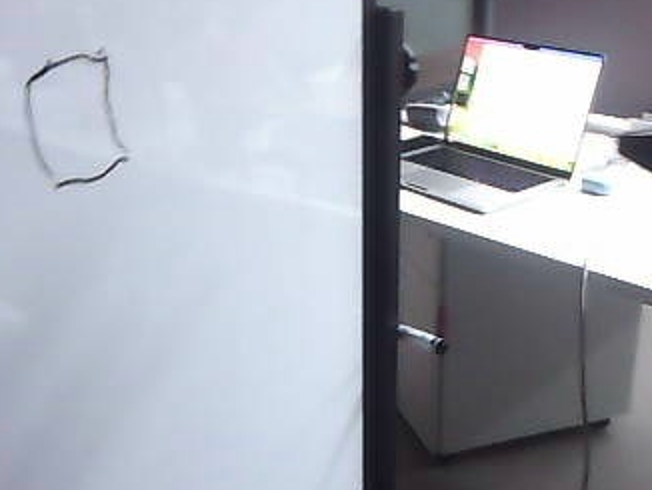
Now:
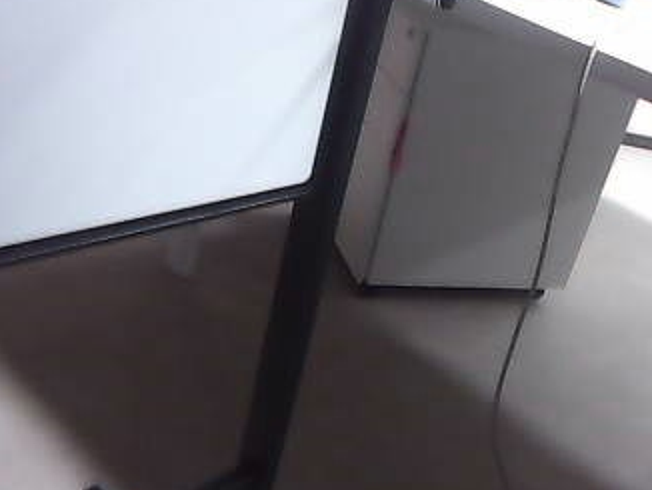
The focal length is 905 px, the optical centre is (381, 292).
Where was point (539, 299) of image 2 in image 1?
[604, 428]
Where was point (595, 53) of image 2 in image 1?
[586, 272]
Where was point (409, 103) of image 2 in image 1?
[440, 293]
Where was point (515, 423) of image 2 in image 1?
out of view
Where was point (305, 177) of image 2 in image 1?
out of view
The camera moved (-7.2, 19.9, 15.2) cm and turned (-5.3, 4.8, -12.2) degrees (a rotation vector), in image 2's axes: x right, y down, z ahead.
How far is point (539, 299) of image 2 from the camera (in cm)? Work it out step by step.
In image 1: (604, 428)
Lens distortion: small
Corrected for the turn = (604, 428) rotated by (5.3, -4.8, 12.2) degrees = (500, 377)
Parallax in y = 377 − 299 = 78 px
Pixels from centre = 377 − 292 = 85 px
Depth = (focal length × move down − pixels from centre × move ahead) / parallax = (905 × 19.9 − 85 × 15.2) / 78 = (18009.5 − 1292) / 78 = 16717.5 / 78 = 214.3 cm
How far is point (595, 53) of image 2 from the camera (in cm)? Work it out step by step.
In image 1: (586, 272)
Lens distortion: small
Corrected for the turn = (586, 272) rotated by (5.3, -4.8, 12.2) degrees = (517, 225)
Parallax in y = 225 − 53 = 172 px
Pixels from centre = 225 − 292 = -67 px
Depth = (focal length × move down − pixels from centre × move ahead) / parallax = (905 × 19.9 − (-67) × 15.2) / 172 = (18009.5 − (-1018.4)) / 172 = 19027.9 / 172 = 110.6 cm
